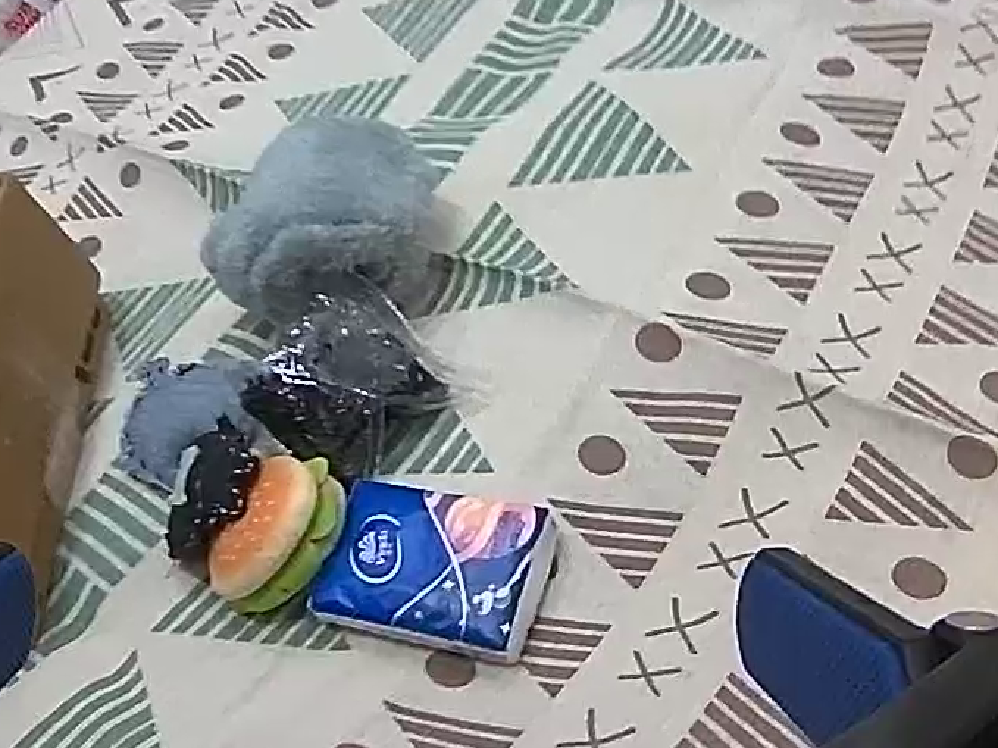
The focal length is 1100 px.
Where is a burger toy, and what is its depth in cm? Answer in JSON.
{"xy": [272, 534], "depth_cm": 36.6}
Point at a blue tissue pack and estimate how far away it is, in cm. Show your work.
Position in the image: (441, 566)
Edges: (335, 547), (547, 589)
Span in pixels = sqrt((547 - 335)**2 + (589 - 547)**2) = 216 px
True span ~ 7.4 cm
Depth = focal length * true span / span in pixels = 1100 * 7.4 / 216 = 37.7 cm
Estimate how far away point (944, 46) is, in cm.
45.9
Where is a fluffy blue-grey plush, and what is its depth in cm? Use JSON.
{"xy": [331, 218], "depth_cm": 42.4}
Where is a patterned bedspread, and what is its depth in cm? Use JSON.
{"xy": [794, 85], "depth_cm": 48.0}
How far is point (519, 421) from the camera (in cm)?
41.4
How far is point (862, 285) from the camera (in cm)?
40.1
